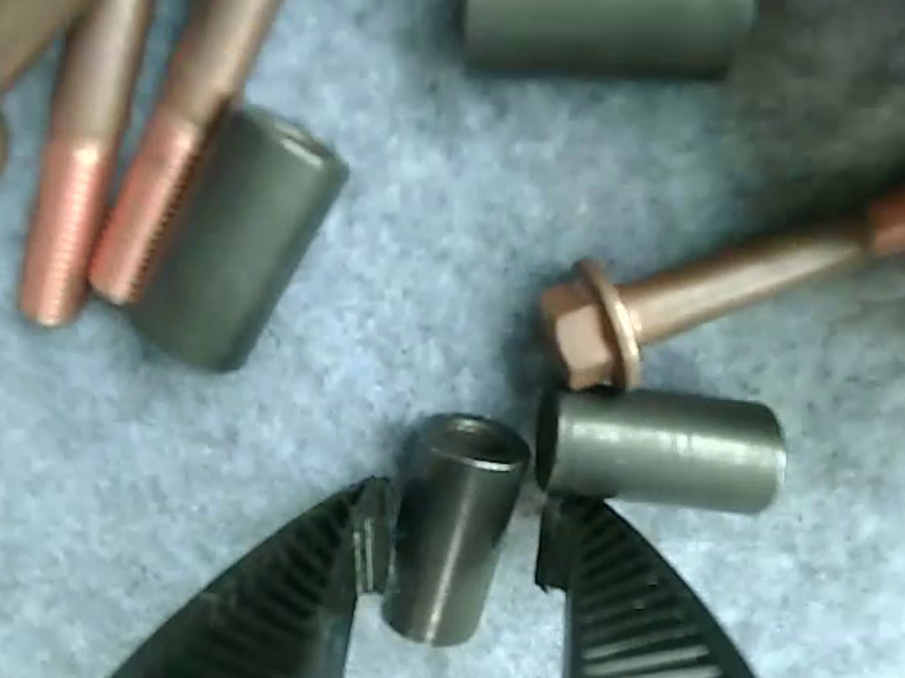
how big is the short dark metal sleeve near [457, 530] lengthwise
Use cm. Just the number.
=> 3.7
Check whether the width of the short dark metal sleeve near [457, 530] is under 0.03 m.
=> Yep
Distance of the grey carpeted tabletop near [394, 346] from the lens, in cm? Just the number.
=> 11.6
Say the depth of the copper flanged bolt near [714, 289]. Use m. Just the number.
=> 0.103
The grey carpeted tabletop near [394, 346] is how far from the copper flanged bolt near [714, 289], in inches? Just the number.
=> 1.9
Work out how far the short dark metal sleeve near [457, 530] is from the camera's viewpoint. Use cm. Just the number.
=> 10.9
